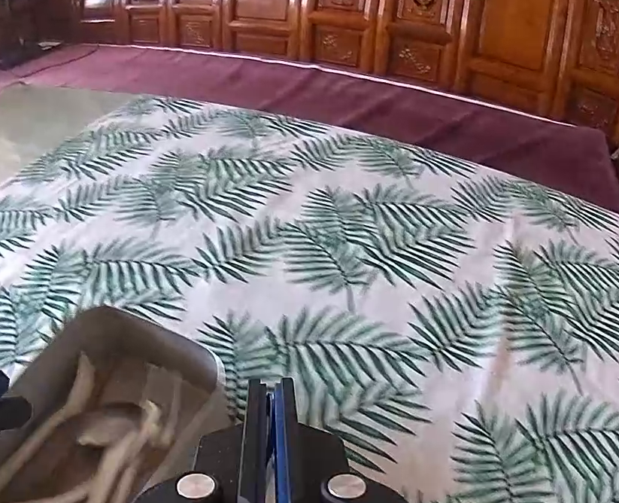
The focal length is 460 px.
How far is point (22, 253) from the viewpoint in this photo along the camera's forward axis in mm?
413

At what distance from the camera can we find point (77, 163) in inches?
21.87

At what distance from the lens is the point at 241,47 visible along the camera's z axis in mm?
1313

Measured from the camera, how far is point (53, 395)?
27.1cm

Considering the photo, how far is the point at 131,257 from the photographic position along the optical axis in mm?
415

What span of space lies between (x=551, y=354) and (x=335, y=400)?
7.57 inches

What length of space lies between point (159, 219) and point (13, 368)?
0.21 meters

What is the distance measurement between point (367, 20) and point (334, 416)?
112.1 centimetres

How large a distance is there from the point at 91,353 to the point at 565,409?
0.36 meters

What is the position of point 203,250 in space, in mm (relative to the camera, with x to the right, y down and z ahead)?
(-99, -1, 427)

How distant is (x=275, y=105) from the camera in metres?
0.98

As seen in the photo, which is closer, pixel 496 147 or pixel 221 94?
pixel 496 147

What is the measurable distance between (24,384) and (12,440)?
41mm

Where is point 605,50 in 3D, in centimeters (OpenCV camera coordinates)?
(74.8, -50.8, 90.5)

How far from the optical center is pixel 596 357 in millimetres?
343

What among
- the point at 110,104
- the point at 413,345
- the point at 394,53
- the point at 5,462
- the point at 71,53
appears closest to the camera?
the point at 5,462

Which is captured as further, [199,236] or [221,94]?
[221,94]

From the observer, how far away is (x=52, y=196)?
1.624 ft

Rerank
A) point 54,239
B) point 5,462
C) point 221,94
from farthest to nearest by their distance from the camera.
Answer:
point 221,94 → point 54,239 → point 5,462

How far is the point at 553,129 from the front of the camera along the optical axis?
97.3cm

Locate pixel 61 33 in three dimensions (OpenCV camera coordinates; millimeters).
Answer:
(-997, -923, 1564)

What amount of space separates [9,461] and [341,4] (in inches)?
49.50

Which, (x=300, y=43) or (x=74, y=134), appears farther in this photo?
(x=300, y=43)
